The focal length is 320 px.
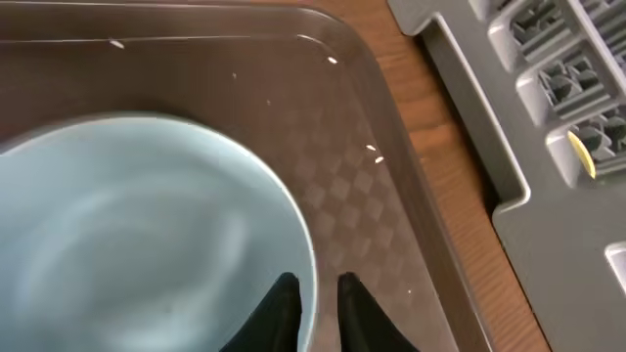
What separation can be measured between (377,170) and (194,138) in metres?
0.12

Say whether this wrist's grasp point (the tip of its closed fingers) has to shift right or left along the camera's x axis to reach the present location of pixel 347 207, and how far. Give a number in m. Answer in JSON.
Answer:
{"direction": "right", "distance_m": 0.020}

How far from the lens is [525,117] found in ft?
0.66

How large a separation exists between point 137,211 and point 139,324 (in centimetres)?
4.8

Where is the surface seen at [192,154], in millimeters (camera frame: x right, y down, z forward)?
(-56, -10, 144)

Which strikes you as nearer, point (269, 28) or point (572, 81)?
point (572, 81)

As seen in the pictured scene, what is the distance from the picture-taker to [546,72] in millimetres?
188

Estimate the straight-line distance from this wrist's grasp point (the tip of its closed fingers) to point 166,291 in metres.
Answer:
0.08

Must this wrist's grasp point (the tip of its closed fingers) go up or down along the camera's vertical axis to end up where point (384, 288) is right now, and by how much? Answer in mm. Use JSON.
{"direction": "down", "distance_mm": 32}

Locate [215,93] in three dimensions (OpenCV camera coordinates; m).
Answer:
(-0.058, -0.049, 0.185)

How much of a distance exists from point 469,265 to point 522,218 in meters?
0.05

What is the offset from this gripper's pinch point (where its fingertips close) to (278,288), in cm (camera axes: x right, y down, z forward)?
(-0.8, -0.6, -1.6)

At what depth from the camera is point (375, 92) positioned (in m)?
0.23

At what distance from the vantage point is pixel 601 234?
17.9 centimetres

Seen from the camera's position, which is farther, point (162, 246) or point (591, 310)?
point (591, 310)

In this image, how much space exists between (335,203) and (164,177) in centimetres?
9.4

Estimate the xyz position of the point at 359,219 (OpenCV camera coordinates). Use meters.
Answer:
(0.027, 0.026, 0.193)

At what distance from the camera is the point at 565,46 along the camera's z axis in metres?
0.18

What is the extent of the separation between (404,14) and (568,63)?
0.430ft

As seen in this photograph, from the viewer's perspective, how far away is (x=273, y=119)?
0.19m

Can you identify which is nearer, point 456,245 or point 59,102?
point 59,102

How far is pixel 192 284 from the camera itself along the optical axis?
145 millimetres

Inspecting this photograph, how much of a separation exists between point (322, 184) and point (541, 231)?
14.8cm

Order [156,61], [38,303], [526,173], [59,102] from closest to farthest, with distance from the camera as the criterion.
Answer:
[38,303], [59,102], [156,61], [526,173]

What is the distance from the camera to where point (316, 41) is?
22.5 centimetres

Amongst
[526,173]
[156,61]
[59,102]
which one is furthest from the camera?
[526,173]

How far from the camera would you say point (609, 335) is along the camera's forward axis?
0.612ft
